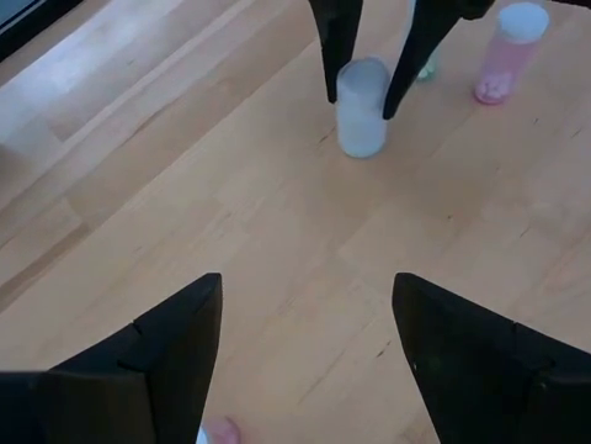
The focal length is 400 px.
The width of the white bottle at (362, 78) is 2.8 cm.
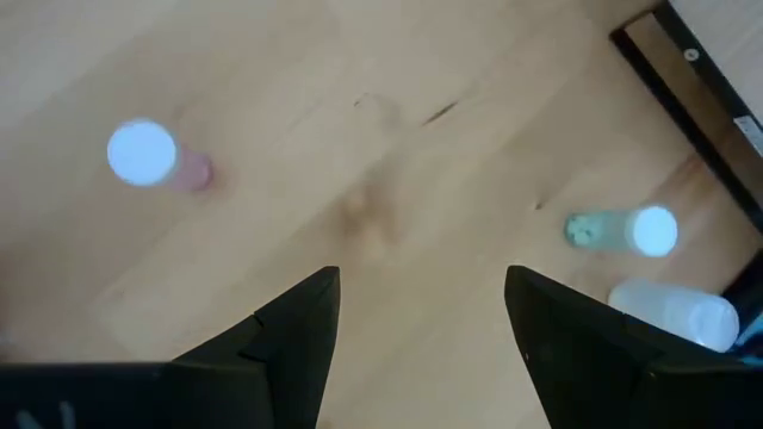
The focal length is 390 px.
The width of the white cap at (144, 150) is 2.8 cm.
